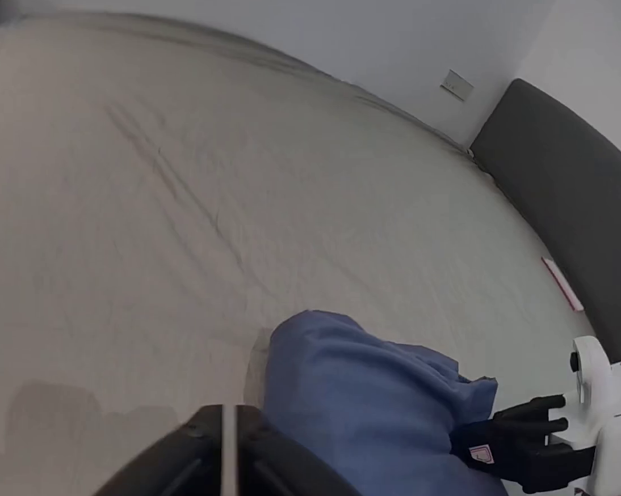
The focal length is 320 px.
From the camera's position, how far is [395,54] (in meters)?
1.225

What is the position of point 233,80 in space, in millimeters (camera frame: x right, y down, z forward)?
(-152, -372, 638)

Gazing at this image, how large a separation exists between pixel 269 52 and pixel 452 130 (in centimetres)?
99.9

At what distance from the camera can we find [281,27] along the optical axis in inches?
42.33

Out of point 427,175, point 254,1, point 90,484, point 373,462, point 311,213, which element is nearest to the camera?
point 90,484

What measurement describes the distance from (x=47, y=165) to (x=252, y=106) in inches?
15.68

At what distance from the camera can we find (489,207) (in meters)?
0.931

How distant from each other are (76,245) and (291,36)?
1243 mm

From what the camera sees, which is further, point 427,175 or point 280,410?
point 427,175

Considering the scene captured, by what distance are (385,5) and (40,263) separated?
143.7 centimetres

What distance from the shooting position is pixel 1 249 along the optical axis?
6.10 inches

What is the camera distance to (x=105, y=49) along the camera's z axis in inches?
20.56

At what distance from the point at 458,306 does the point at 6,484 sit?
470 millimetres

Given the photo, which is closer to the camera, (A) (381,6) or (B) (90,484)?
(B) (90,484)

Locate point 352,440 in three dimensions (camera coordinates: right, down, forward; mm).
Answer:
(31, 115, 175)

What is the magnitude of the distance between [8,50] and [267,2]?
0.922m

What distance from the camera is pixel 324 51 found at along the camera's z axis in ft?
3.864

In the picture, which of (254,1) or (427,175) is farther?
(254,1)

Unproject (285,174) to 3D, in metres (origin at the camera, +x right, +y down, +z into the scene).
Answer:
(-0.030, -0.095, 0.412)

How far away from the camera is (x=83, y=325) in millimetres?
159

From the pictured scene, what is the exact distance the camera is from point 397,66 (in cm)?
126.8

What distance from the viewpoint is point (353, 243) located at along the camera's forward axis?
1.216 feet

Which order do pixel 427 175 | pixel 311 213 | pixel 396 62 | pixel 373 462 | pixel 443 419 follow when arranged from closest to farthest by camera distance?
pixel 373 462, pixel 443 419, pixel 311 213, pixel 427 175, pixel 396 62
